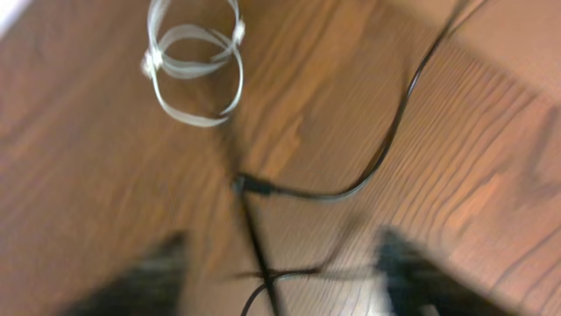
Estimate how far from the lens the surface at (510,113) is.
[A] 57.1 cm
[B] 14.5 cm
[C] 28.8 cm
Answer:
C
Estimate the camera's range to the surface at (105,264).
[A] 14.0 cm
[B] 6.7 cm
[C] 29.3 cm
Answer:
C
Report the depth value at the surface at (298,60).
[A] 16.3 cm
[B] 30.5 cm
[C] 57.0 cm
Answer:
B
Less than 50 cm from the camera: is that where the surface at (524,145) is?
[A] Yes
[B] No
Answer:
A
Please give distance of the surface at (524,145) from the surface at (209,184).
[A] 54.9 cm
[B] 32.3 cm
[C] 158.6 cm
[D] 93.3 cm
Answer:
B
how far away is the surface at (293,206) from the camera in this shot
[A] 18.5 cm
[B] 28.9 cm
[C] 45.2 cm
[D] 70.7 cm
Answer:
B
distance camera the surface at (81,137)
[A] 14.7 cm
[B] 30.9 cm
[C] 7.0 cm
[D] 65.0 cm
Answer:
B
